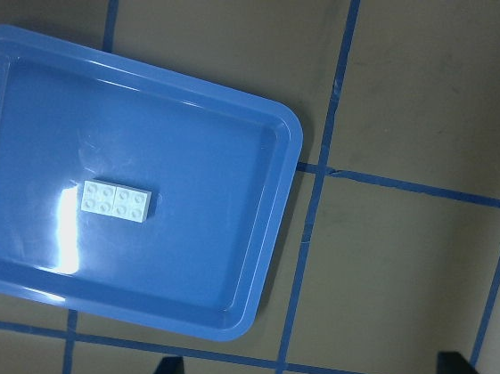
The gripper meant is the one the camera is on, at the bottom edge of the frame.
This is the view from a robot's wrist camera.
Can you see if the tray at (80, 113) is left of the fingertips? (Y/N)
Y
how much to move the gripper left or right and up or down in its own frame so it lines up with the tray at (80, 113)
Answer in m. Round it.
left by 0.22 meters, up by 0.13 meters
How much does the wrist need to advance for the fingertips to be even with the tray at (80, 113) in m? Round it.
approximately 0.29 meters
